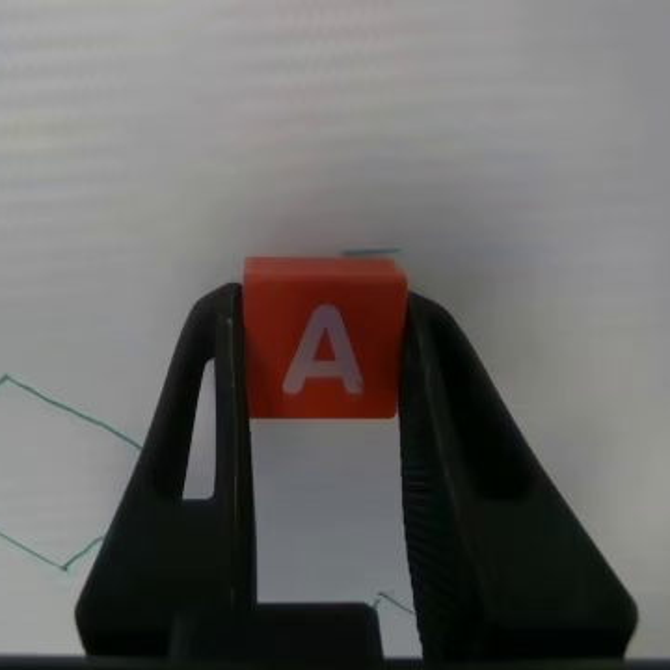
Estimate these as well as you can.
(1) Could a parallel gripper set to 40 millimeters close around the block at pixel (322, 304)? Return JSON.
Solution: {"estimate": true}
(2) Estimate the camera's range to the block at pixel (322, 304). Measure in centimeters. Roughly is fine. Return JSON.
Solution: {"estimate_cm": 11}
